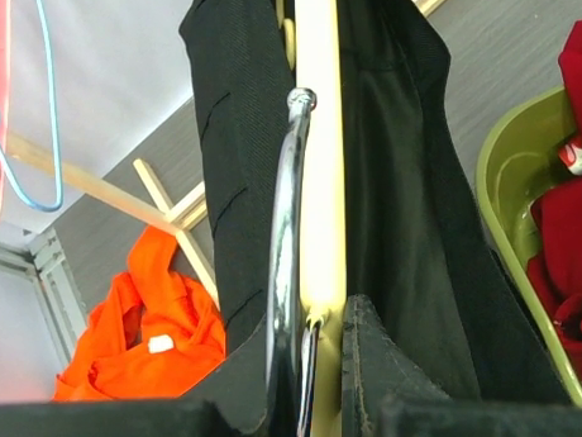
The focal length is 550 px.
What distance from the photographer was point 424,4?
665mm

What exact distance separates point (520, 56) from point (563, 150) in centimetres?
20.0

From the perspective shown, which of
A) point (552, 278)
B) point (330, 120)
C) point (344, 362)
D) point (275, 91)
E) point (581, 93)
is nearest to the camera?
point (344, 362)

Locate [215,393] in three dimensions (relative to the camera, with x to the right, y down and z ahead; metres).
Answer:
(-0.011, 0.025, 0.079)

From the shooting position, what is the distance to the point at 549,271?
17.56 inches

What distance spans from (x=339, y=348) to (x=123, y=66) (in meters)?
0.716

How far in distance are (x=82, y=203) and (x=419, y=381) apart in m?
0.828

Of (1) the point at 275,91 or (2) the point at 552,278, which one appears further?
(2) the point at 552,278

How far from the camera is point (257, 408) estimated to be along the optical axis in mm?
71

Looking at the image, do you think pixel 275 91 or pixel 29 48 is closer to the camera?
pixel 275 91

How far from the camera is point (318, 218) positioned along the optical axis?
12.5 cm

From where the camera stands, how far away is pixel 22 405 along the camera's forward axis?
0.113 ft

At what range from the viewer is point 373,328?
110 mm

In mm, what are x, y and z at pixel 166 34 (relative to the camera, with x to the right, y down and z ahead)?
(-164, -244, 736)

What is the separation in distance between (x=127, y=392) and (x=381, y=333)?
23.20 inches

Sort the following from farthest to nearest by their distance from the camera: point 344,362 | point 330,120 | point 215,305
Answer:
point 215,305 → point 330,120 → point 344,362

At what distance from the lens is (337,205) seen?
128mm

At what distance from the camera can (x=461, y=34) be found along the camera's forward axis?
0.649m

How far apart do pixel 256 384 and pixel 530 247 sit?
465 millimetres

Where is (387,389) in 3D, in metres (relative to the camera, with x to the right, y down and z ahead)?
(0.014, 0.025, 0.079)

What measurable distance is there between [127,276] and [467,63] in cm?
49.7

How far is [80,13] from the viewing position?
26.06 inches

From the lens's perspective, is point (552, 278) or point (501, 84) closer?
point (552, 278)
